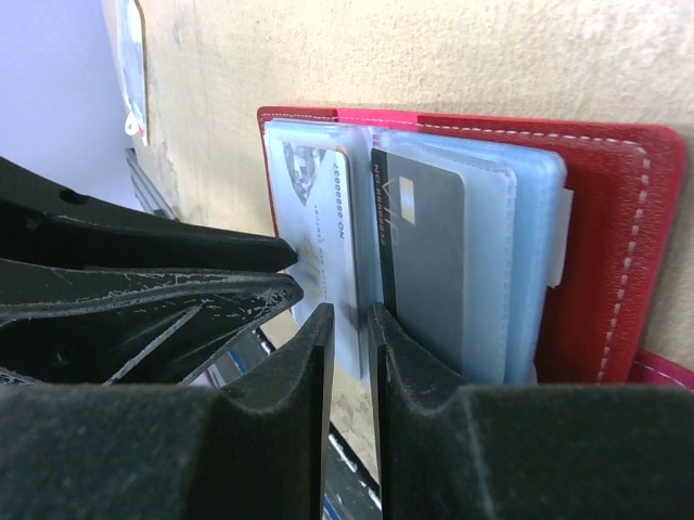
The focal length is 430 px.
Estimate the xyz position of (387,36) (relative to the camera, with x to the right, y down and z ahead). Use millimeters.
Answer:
(9, -63, 116)

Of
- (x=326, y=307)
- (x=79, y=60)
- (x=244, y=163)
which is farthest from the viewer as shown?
(x=79, y=60)

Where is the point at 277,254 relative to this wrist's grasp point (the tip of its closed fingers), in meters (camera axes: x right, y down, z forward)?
(-0.030, -0.020, 0.020)

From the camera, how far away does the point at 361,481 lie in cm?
21.1

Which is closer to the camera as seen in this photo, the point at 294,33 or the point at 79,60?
the point at 294,33

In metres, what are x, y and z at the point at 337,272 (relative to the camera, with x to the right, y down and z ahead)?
(-0.006, 0.002, 0.150)

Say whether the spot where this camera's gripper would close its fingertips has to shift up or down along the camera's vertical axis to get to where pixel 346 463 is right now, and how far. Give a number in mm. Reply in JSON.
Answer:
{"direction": "down", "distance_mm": 87}

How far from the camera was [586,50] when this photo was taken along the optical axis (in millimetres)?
75

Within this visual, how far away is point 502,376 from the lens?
9.3 centimetres

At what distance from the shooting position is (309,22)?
0.15 meters

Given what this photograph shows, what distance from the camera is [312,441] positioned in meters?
0.08

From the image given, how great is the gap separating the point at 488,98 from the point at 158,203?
0.51 m

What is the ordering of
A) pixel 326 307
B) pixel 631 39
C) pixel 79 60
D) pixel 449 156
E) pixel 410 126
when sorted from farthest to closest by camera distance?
pixel 79 60, pixel 326 307, pixel 410 126, pixel 449 156, pixel 631 39

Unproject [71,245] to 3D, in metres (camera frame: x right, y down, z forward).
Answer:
(-0.095, -0.007, 0.142)

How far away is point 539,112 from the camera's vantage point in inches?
3.36

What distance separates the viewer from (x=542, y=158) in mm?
75

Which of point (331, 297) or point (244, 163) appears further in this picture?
point (244, 163)

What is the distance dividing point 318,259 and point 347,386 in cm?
7.3

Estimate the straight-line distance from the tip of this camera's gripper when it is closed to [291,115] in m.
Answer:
0.08

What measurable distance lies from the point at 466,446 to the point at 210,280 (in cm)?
12.3

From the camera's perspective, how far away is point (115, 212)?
0.15 m

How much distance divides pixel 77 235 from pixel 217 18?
0.455 ft

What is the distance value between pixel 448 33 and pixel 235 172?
18.1cm

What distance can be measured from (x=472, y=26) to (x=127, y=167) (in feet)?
2.20

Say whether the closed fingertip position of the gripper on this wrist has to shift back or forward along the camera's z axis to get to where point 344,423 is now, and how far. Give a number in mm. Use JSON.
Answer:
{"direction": "forward", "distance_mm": 67}

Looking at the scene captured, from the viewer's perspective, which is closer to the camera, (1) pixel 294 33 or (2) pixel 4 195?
(2) pixel 4 195

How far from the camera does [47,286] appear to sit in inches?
4.73
